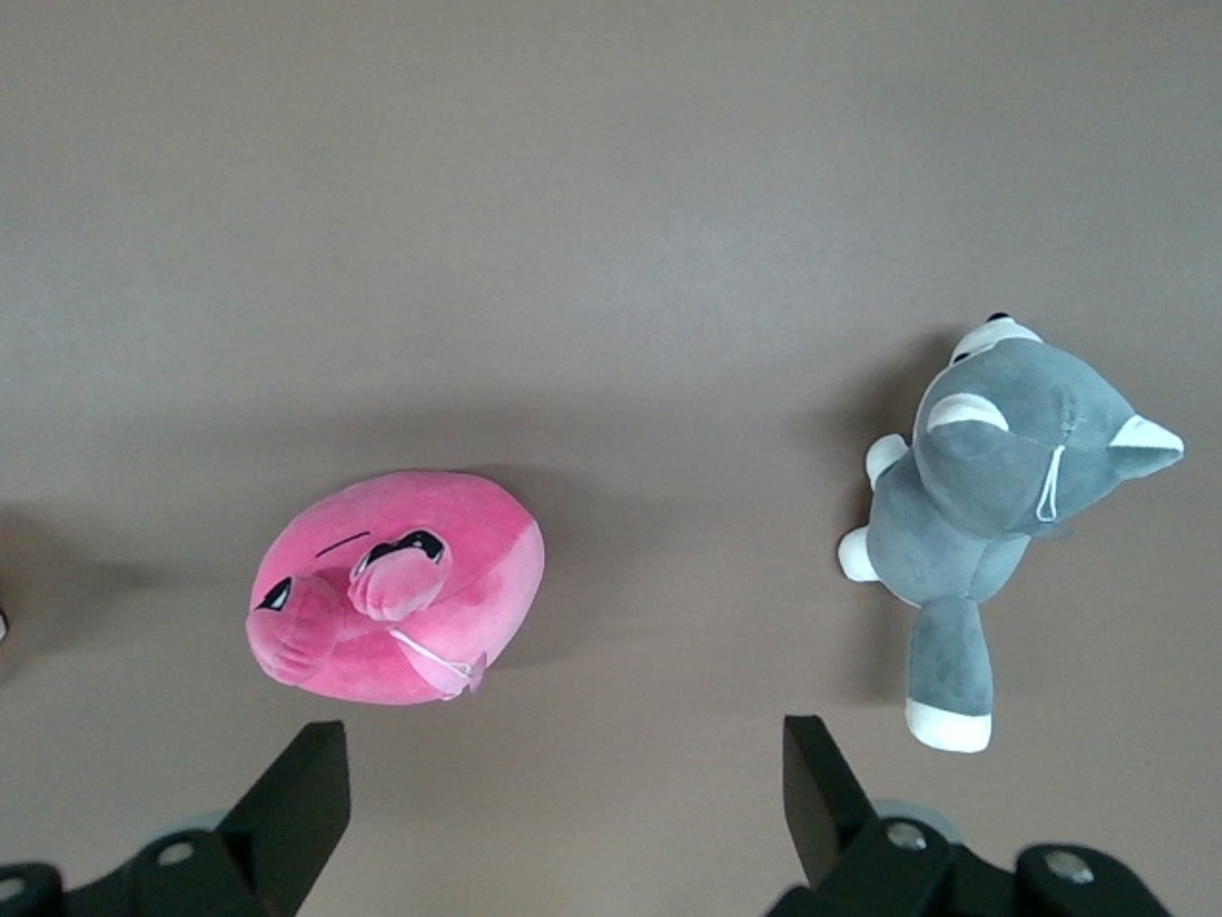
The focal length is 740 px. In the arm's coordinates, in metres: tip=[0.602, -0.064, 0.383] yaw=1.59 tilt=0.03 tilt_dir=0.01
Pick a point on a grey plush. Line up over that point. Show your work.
Grey plush: pixel (993, 518)
Where the gripper would land: (595, 466)
Offset right in the image ≈ 0.233 m
Offset up in the image ≈ -0.015 m
Image right, in the arm's axes = (cos(yaw), sin(yaw)) = (cos(1.59), sin(1.59)) = (-0.019, 1.000)
Image up, in the arm's axes = (-sin(yaw), cos(yaw)) = (-1.000, -0.019)
Move = offset right × image right + offset up × image up = 0.233 × (-0.019, 1.000) + (-0.015) × (-1.000, -0.019) = (0.011, 0.233) m
Target = tip + move = (0.602, -0.064) + (0.011, 0.233) = (0.613, 0.169) m
Distance to move = √(0.011² + 0.233²) = 0.233 m
Lined up before the move (within 0.02 m)? 0.233 ≥ 0.02, so no
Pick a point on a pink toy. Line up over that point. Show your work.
Pink toy: pixel (403, 591)
Where the gripper would land: (595, 466)
Offset right in the image ≈ -0.093 m
Offset up in the image ≈ -0.032 m
Image right, in the arm's axes = (cos(yaw), sin(yaw)) = (cos(1.59), sin(1.59)) = (-0.019, 1.000)
Image up, in the arm's axes = (-sin(yaw), cos(yaw)) = (-1.000, -0.019)
Move = offset right × image right + offset up × image up = -0.093 × (-0.019, 1.000) + (-0.032) × (-1.000, -0.019) = (0.034, -0.092) m
Target = tip + move = (0.602, -0.064) + (0.034, -0.092) = (0.636, -0.156) m
Distance to move = √(0.034² + (-0.092)²) = 0.098 m
Lined up before the move (within 0.02 m)? 0.098 ≥ 0.02, so no
